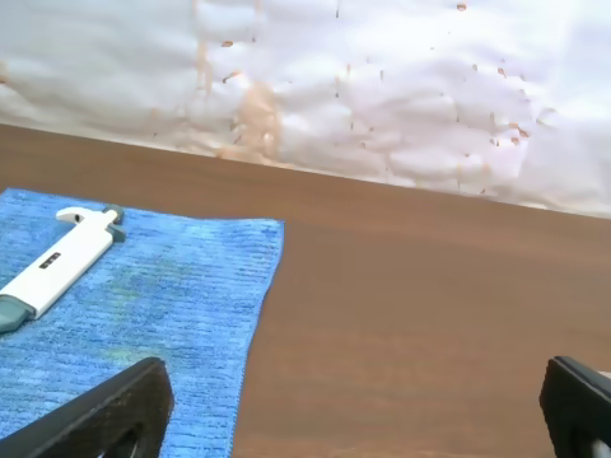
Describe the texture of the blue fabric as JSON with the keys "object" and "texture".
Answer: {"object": "blue fabric", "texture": "ribbed"}
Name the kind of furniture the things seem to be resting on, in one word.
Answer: Table
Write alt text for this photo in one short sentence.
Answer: A white and grey handheld tool lies on a blue cloth on a brown surface, with two dark gripper fingers at the bottom edge.
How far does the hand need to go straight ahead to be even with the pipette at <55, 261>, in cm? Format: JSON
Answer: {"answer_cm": 19.9}
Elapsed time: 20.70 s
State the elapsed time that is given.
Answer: The elapsed time is 20.70 s.
